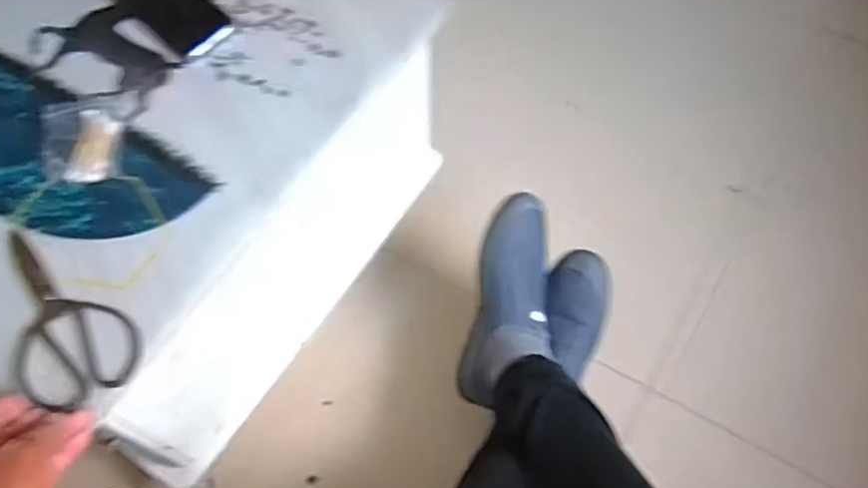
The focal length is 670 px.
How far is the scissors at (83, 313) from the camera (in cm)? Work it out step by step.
Edge pixels: (23, 234), (23, 396)
Real span parallel to the image plane ≈ 14.5 cm
Span in the image = 396 - 234 = 162 px
Distance = focal length * real span / span in the image = 670 * 14.5 / 162 = 60.0 cm
